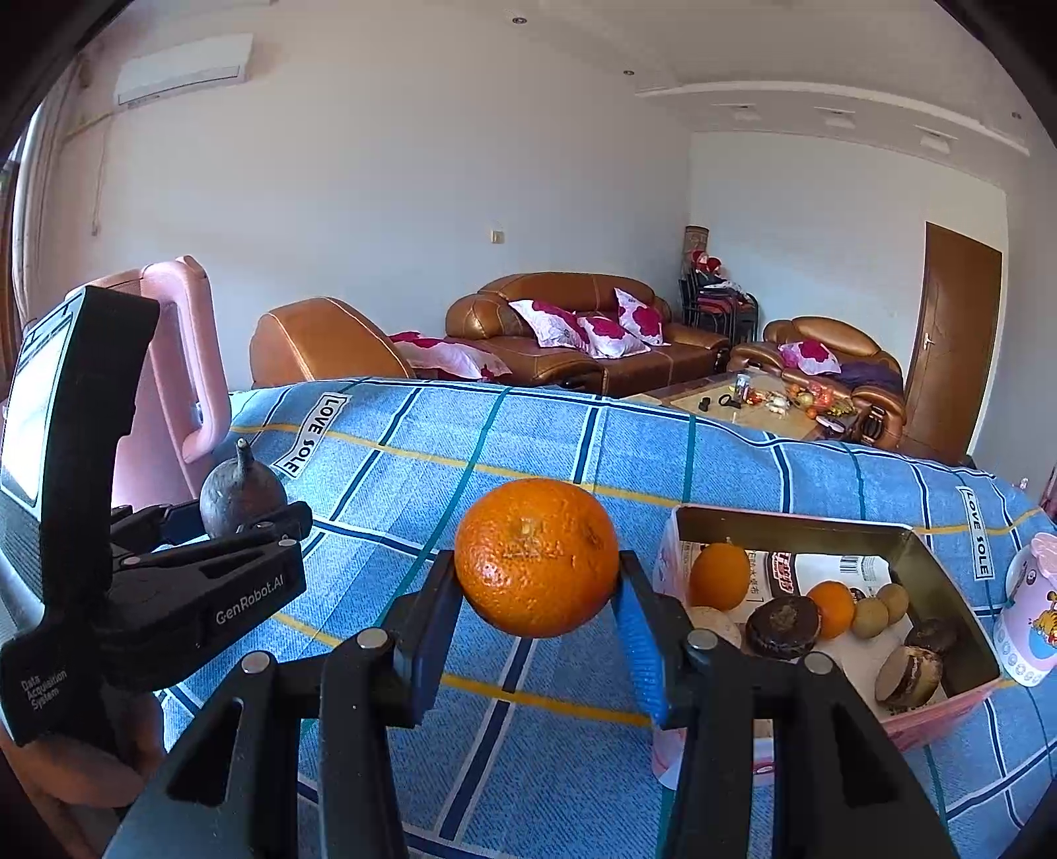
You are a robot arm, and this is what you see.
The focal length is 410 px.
For the orange at (537, 561), the width is 43 mm.
The camera's distance to the orange at (537, 561) comes out to 96 mm.
The camera sees the blue checked cloth at (537, 770) at a depth of 125 mm.
